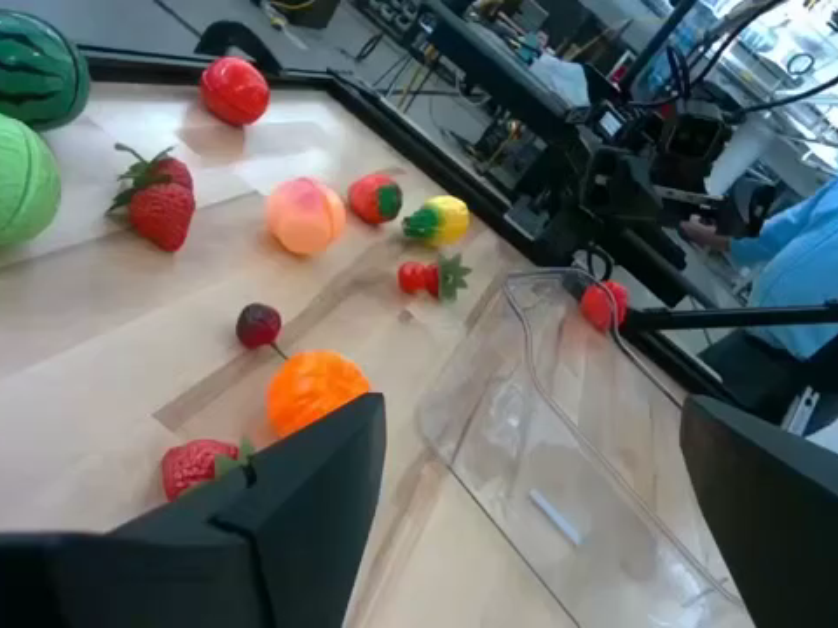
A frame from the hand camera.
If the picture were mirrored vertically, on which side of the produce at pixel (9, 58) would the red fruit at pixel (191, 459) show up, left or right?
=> Right
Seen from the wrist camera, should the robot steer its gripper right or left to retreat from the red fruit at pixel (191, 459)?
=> Right
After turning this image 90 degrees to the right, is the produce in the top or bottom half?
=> Top
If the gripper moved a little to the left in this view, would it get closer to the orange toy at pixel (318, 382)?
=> Yes
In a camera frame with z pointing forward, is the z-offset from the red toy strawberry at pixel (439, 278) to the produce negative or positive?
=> Negative
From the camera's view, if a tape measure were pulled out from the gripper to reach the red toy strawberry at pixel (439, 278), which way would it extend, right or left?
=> Left
